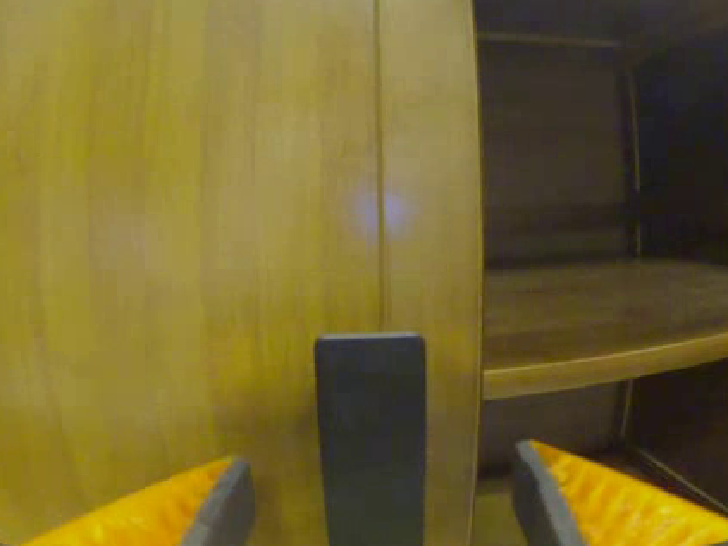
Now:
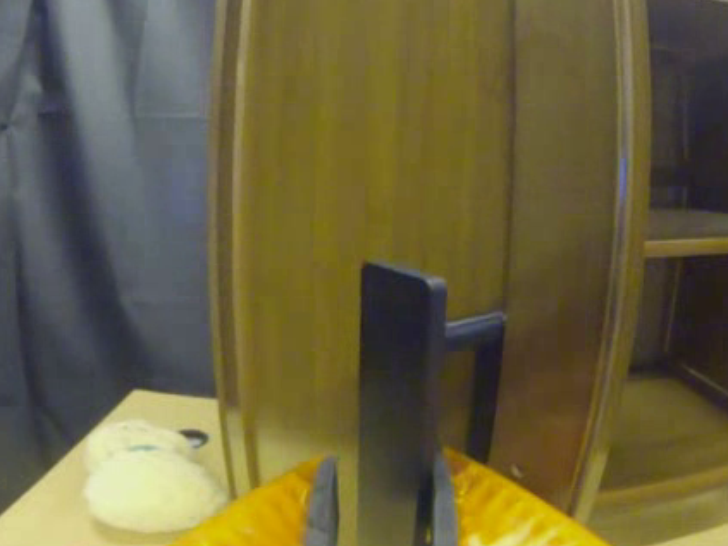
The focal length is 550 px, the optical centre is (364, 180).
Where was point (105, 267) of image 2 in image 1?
hidden
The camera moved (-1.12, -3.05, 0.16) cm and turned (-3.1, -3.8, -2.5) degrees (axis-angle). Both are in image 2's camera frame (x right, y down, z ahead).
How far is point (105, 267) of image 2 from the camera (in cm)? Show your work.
Same point in image 1: hidden, so can't triangulate
Depth ≈ 67.8 cm
